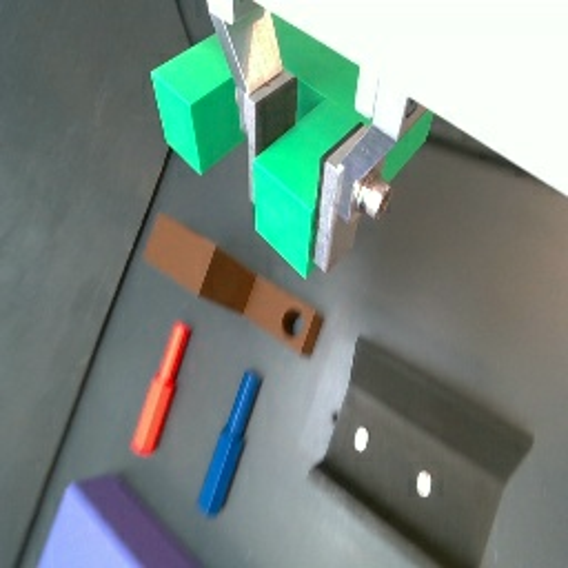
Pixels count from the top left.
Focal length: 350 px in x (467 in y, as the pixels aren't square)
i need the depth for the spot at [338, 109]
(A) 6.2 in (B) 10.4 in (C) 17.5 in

(A) 6.2 in

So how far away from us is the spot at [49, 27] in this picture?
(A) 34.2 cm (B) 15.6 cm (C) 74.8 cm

(A) 34.2 cm

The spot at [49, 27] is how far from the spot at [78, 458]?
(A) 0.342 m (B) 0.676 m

(A) 0.342 m

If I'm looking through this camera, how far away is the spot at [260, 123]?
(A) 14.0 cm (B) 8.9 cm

(A) 14.0 cm

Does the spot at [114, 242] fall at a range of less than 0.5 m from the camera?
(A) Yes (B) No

(A) Yes

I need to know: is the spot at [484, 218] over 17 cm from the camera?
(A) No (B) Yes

(B) Yes

